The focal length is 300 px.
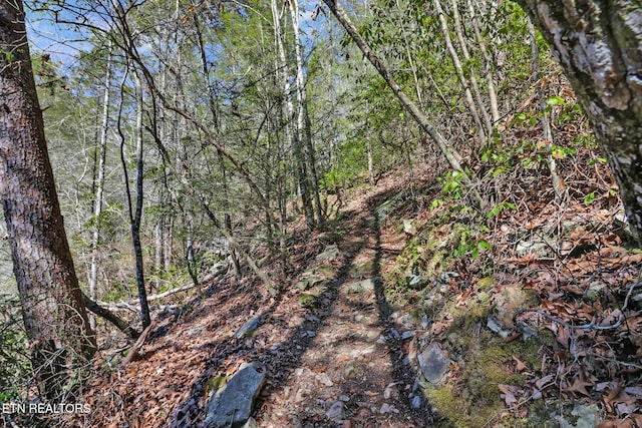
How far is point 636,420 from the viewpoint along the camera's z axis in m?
1.63

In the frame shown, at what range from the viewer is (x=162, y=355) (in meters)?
4.57

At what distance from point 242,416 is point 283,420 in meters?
0.39

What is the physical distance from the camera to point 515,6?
388cm

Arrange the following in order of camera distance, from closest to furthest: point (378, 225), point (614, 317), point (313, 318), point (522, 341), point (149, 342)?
point (614, 317), point (522, 341), point (313, 318), point (149, 342), point (378, 225)

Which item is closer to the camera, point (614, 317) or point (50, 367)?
point (614, 317)

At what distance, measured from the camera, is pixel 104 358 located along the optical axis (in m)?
3.87

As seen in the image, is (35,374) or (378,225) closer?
(35,374)

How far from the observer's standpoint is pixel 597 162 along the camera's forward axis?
302 cm

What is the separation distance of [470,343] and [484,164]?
7.19ft

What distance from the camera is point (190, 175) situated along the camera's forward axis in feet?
19.3

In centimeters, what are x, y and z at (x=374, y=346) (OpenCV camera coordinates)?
(66, 162, 372)

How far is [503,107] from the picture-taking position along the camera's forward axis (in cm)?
448

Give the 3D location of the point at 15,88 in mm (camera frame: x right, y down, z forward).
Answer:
(-3532, -1450, 3520)

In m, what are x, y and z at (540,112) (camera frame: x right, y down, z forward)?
(2.28, -1.06, 3.17)

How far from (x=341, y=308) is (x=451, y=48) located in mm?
3943

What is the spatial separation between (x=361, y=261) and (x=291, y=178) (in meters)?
2.66

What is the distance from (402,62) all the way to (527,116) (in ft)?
11.8

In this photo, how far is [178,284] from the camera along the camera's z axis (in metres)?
8.01

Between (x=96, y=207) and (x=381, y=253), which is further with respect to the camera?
(x=96, y=207)

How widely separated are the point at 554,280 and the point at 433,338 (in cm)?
124

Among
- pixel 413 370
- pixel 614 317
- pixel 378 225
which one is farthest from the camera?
pixel 378 225

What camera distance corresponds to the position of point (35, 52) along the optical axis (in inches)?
155
